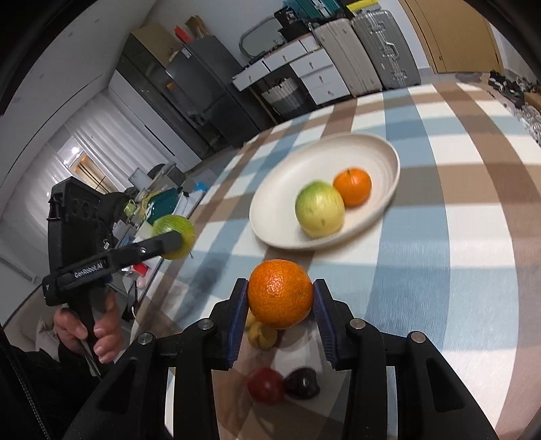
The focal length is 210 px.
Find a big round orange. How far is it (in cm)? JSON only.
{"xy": [280, 295], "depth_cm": 10.3}
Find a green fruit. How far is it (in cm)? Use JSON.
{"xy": [320, 211], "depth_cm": 17.7}
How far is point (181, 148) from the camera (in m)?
2.808
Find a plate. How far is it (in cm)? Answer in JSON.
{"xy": [273, 220], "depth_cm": 26.9}
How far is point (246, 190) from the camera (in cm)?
38.8
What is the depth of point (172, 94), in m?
1.935
